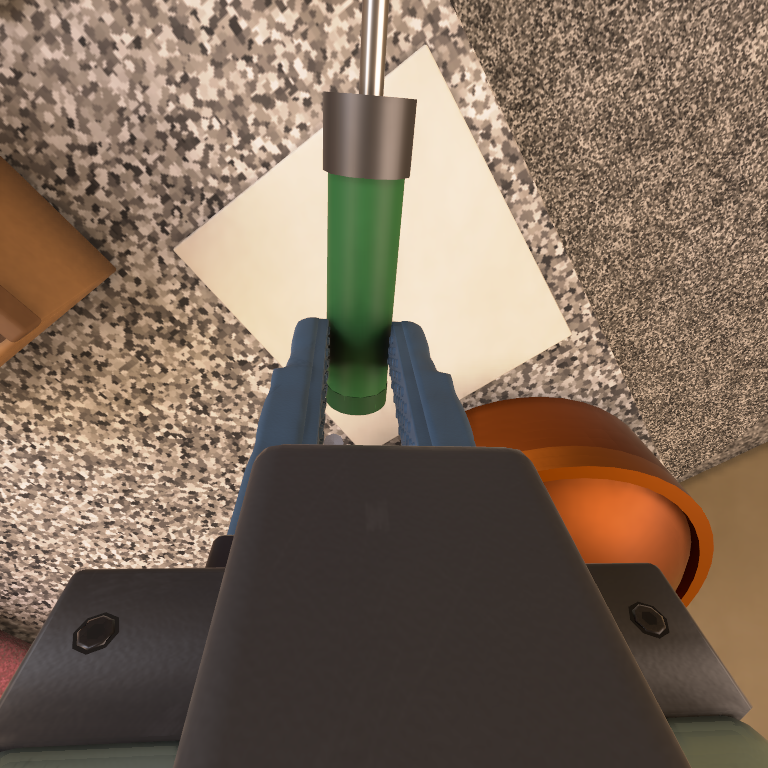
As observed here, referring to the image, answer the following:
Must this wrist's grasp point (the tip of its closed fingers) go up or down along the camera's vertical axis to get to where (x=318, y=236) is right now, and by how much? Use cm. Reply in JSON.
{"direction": "up", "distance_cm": 7.3}

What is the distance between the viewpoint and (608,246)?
1.066m

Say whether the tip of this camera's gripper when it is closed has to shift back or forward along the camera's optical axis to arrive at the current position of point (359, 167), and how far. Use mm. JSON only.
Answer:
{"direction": "back", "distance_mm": 39}

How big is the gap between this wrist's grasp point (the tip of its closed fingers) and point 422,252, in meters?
0.140

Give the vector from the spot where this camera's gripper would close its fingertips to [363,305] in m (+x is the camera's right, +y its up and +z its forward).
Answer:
(0.002, 0.010, -0.016)

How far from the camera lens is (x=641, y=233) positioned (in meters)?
1.055

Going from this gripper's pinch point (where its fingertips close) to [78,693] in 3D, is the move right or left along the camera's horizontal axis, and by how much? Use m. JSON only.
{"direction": "left", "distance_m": 0.022}

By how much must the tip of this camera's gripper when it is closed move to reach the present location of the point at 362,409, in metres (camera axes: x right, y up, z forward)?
(0.001, -0.025, 0.005)

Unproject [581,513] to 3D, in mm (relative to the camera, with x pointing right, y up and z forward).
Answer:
(128, -84, 298)

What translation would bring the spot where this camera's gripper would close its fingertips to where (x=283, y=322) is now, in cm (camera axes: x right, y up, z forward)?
(-5.7, 2.5, 13.6)

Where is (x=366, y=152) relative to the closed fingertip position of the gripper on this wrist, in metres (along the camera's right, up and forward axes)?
(0.004, 0.048, -0.041)

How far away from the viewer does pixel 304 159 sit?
255mm

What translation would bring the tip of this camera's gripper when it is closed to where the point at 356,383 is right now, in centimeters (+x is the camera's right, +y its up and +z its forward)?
(-0.1, -1.6, -0.1)

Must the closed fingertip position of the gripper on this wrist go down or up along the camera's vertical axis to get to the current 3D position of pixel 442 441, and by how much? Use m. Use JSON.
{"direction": "down", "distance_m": 0.029}

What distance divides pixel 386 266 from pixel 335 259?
0.054 feet

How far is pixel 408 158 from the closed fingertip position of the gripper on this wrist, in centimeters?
6.2

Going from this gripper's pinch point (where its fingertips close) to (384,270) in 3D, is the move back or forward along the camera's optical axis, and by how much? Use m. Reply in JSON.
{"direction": "back", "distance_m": 0.020}

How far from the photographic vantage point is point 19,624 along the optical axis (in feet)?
1.476

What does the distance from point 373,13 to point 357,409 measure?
0.389 feet
